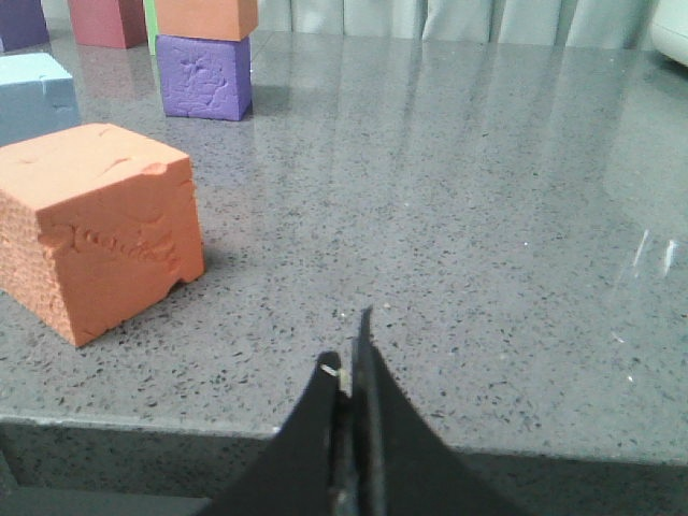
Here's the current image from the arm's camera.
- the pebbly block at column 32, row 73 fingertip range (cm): 28.3
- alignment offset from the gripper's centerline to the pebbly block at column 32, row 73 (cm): 17.6 left, 5.6 up
